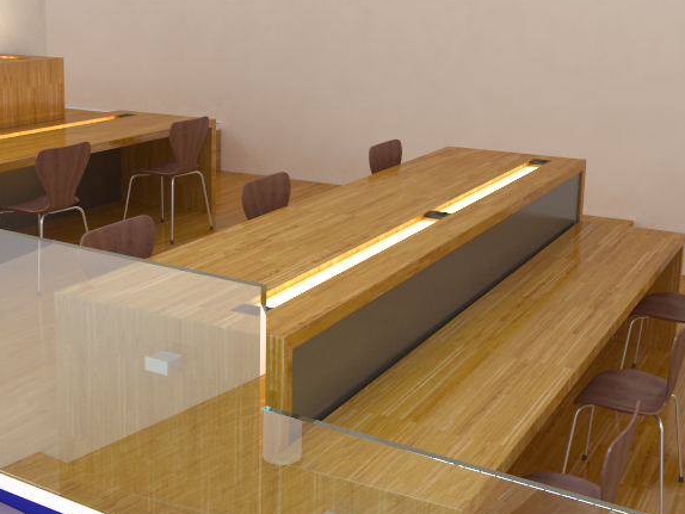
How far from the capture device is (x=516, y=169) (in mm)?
5229

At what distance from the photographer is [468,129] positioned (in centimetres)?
724

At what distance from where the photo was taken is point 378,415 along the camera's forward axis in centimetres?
306

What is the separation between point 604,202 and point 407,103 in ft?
4.95

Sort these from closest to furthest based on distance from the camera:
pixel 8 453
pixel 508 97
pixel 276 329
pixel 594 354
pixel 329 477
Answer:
pixel 329 477 → pixel 276 329 → pixel 8 453 → pixel 594 354 → pixel 508 97

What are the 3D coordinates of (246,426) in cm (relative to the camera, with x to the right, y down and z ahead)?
(-24, 43, 272)

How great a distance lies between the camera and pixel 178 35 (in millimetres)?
8111

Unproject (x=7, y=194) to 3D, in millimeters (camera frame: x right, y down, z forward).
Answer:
(-1954, -361, 6098)

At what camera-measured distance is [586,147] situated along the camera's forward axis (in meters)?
6.91

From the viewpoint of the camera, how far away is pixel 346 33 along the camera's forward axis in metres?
7.48

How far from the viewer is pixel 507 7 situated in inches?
273

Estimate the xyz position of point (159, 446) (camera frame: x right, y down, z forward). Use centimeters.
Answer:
(-50, 51, 289)

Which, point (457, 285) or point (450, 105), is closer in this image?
point (457, 285)

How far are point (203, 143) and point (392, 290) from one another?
3548 millimetres

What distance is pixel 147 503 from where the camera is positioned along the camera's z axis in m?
2.96

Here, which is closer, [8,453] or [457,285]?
[8,453]

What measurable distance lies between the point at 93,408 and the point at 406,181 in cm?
220

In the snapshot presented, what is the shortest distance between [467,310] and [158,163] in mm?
3410

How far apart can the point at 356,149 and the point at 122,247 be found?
14.0 ft

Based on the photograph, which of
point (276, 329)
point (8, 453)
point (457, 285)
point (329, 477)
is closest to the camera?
point (329, 477)

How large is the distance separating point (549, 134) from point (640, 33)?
0.86 metres

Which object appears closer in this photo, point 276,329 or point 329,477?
point 329,477

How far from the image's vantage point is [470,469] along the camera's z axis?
7.87ft
